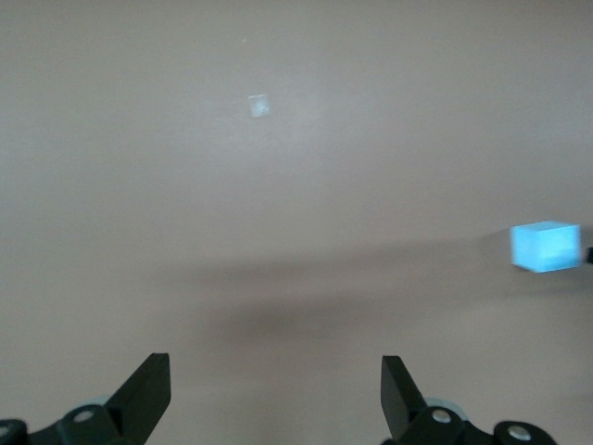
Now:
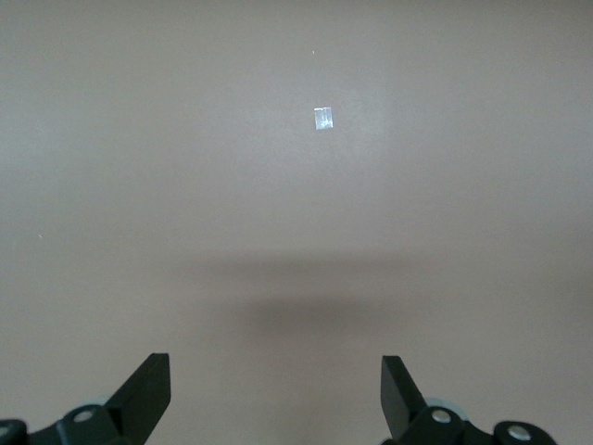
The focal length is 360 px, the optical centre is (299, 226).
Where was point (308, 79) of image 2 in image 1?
[241, 67]
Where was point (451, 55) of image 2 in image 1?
[378, 39]
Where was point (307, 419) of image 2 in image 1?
[264, 404]
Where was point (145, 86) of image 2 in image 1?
[76, 80]
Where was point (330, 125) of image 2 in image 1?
[266, 112]
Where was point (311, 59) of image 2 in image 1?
[243, 48]
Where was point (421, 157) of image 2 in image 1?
[356, 139]
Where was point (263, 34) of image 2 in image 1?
[193, 24]
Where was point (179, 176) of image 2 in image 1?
[117, 170]
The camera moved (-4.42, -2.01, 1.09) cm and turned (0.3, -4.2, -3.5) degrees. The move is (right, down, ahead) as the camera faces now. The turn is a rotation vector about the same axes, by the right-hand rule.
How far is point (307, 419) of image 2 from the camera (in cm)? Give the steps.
In image 1: (264, 404)
Lens distortion: small
Corrected for the turn = (264, 404) rotated by (-0.3, 4.2, 3.5) degrees = (280, 404)
Shift in x = 280 - 307 = -27 px
Pixels from centre = 280 - 299 = -19 px
Depth = (focal length × move right - pixels from centre × move ahead) / shift = (360 × (-4.42) - (-19) × 1.09) / (-27) = (-1591.2 - (-20.71)) / (-27) = -1570.49 / (-27) = 58.2 cm
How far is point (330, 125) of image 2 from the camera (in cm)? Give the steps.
In image 1: (266, 112)
Lens distortion: small
Corrected for the turn = (266, 112) rotated by (-0.3, 4.2, 3.5) degrees = (299, 113)
Shift in x = 299 - 330 = -31 px
Pixels from centre = 299 - 299 = 0 px
Depth = (focal length × move right - pixels from centre × move ahead) / shift = (360 × (-4.42) - 0 × 1.09) / (-31) = (-1591.2 - 0) / (-31) = -1591.2 / (-31) = 51.3 cm
